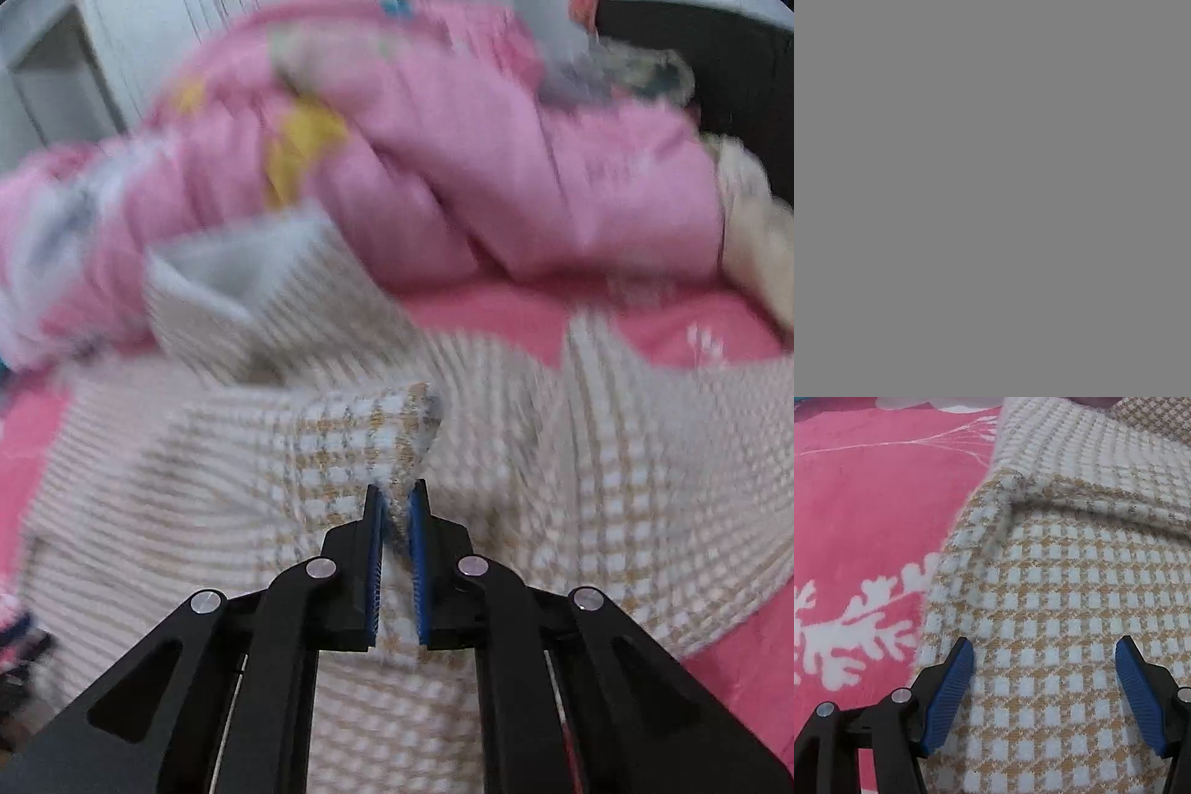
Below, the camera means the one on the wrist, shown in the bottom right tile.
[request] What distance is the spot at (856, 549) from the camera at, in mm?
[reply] About 157 mm from the camera.
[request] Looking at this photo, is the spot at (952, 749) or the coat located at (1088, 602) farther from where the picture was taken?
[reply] That's the coat located at (1088, 602).
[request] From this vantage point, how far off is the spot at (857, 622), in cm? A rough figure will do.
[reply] It's roughly 13 cm from the lens.
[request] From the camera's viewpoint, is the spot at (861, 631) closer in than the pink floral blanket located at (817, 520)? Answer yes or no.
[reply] yes
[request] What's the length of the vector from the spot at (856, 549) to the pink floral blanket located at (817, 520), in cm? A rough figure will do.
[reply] They're about 5 cm apart.
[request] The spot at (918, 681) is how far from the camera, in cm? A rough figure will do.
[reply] 9 cm.
